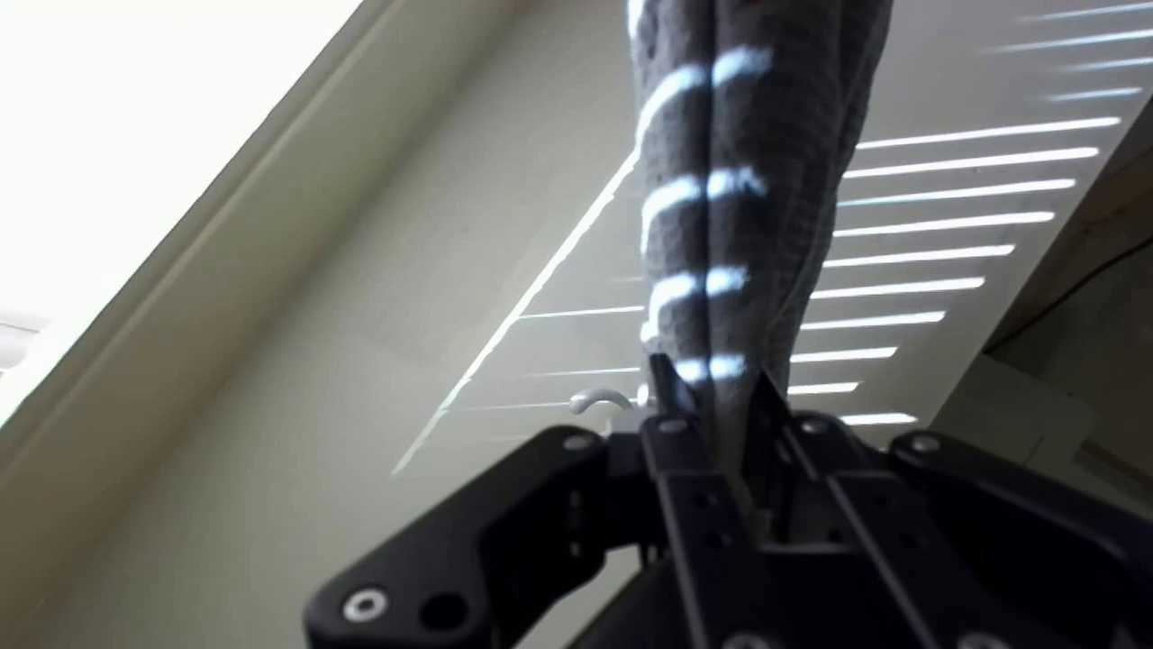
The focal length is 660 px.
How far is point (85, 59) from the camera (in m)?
0.242
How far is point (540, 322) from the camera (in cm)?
36.6
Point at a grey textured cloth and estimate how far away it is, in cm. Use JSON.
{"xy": [754, 68], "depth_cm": 12.5}
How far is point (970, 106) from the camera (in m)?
0.358
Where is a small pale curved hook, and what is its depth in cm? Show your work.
Position in the image: (594, 395)
Edge pixels: (569, 402), (625, 397)
Apparent span = sqrt((625 - 569)**2 + (402 - 397)**2) = 56 px
Physical span ~ 3.0 cm
Distance = focal length * physical span / apparent span = 660 * 3.0 / 56 = 35.4 cm
